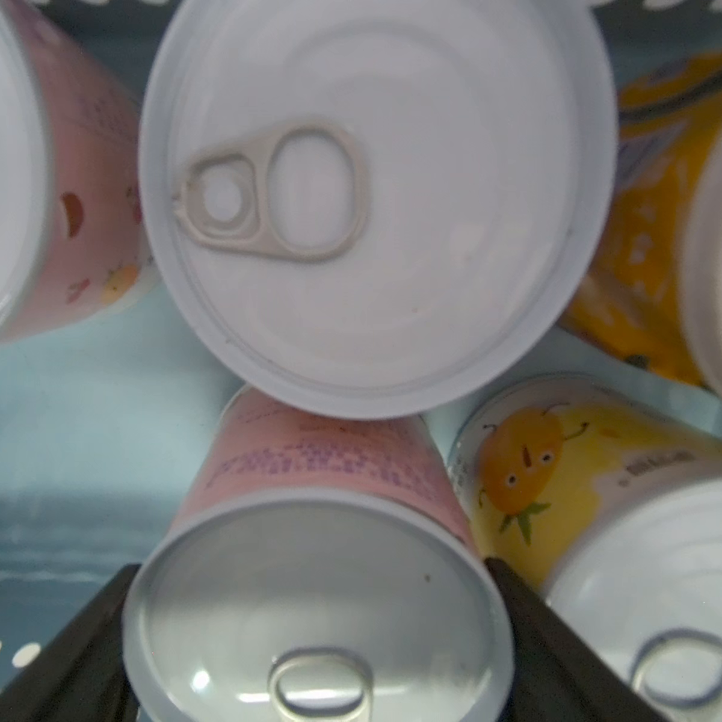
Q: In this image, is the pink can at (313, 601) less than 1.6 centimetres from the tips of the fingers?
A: No
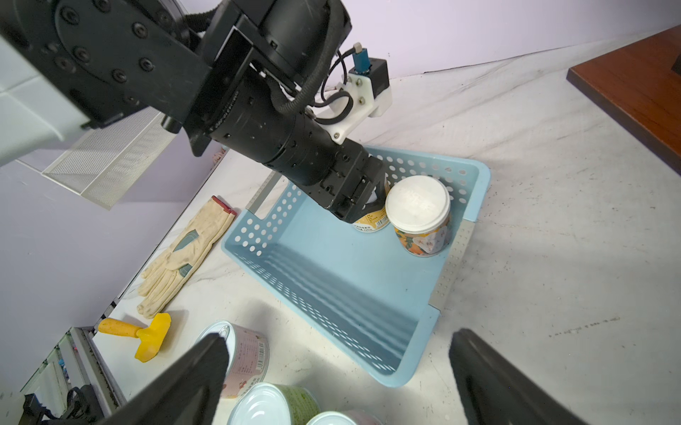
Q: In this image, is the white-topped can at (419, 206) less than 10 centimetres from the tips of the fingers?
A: No
